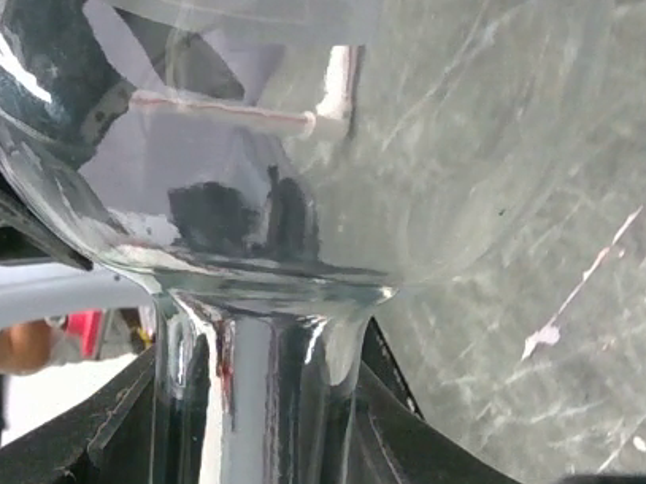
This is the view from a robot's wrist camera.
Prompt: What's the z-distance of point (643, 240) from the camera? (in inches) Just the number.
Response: 14.1

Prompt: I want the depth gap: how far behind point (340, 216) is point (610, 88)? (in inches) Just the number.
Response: 11.6

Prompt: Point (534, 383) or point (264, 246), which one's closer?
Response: point (264, 246)

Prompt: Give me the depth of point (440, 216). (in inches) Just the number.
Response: 3.8

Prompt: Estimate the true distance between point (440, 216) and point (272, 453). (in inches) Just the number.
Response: 1.8

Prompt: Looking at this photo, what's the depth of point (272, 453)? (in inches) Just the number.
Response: 4.2

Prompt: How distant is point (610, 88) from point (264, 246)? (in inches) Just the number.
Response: 13.7

